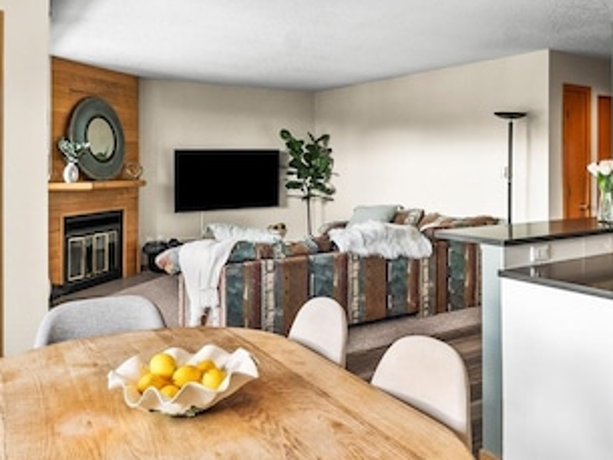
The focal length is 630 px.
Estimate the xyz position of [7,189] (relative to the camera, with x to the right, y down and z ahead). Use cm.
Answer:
(-141, -22, 336)

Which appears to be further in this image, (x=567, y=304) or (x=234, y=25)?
(x=234, y=25)

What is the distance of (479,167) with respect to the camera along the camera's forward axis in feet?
22.1

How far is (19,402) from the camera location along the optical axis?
1846mm

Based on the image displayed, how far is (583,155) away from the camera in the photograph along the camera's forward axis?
6367 mm

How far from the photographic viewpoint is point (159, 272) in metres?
8.29

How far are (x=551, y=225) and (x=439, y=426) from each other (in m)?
2.01

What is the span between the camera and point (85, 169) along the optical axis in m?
7.22

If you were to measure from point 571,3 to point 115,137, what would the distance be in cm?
552

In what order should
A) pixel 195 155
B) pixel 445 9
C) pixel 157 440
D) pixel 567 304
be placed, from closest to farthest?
pixel 157 440 → pixel 567 304 → pixel 445 9 → pixel 195 155

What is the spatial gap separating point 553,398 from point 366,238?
2809 millimetres

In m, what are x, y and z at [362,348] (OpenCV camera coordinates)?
(0.43, 0.83, 4.75)

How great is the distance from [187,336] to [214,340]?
0.11m

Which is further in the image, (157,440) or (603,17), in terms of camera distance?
(603,17)

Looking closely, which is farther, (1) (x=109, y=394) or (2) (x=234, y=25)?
(2) (x=234, y=25)

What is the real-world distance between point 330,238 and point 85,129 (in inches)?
134

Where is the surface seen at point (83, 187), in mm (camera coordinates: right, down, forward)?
(-2247, -485, 7055)

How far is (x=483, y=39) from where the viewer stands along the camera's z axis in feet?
17.0

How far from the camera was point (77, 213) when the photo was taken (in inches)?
288

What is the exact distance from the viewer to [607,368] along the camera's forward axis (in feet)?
7.35

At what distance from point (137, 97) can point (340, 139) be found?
275 centimetres

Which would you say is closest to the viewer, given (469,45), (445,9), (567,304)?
(567,304)

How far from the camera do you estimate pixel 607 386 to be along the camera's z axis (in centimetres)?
225
